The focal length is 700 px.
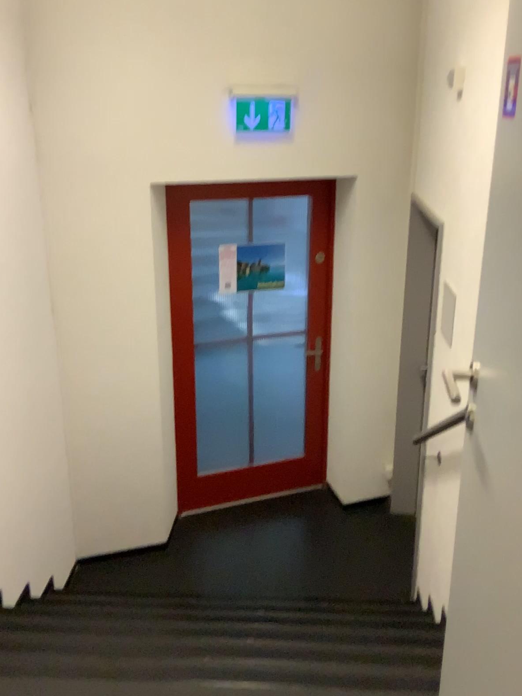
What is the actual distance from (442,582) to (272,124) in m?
2.32

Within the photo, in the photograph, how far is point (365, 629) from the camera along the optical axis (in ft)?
8.29

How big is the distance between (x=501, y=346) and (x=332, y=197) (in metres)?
3.17

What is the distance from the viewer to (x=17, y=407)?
3.08m

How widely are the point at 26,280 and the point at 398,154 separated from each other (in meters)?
2.09

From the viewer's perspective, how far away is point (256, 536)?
427 cm

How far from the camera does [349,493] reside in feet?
15.1

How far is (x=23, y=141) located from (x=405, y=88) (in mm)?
2001

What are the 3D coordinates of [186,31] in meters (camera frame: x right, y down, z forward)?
(-0.36, -1.51, 3.28)

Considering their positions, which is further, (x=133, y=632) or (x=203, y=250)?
(x=203, y=250)

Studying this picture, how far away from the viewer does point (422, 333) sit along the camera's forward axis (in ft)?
10.6

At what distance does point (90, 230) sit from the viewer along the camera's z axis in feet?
11.3

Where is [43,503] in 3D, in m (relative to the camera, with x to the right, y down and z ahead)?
(-1.05, 0.75, 3.44)

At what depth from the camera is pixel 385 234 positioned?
4.01 m

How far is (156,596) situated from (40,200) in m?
2.08

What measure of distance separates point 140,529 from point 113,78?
8.11 feet

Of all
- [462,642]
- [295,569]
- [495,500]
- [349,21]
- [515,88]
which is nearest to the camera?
[515,88]

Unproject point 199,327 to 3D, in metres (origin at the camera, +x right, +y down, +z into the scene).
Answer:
(-0.37, -0.13, 4.22)

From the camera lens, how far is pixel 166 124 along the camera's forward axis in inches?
134

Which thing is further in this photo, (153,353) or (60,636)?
(153,353)

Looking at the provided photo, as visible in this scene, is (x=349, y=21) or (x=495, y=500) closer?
(x=495, y=500)

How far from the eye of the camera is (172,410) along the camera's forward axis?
4224mm

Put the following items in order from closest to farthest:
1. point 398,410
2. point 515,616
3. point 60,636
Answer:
point 515,616 → point 60,636 → point 398,410
